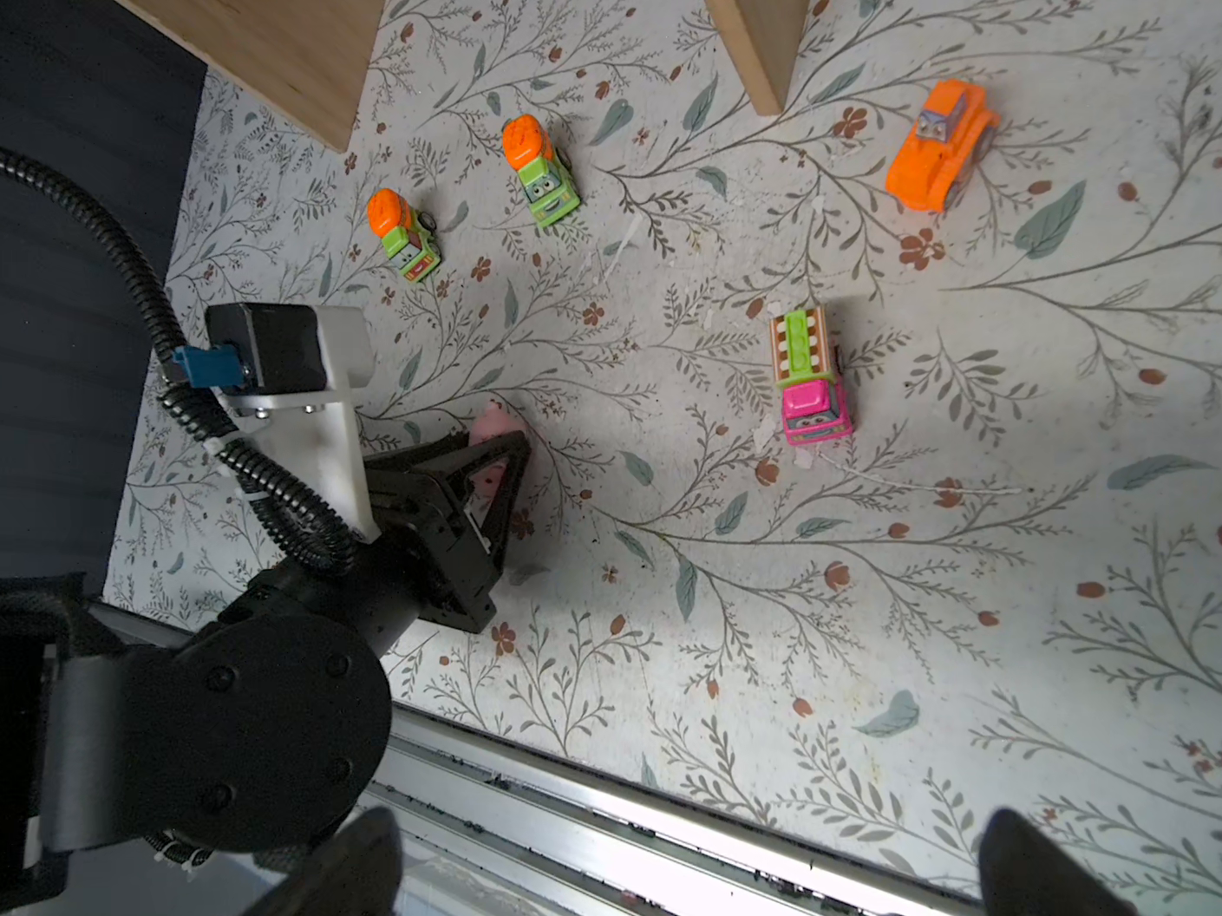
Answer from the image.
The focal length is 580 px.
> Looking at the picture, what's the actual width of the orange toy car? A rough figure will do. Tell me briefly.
1 inch
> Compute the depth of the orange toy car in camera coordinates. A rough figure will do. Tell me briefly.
9 inches.
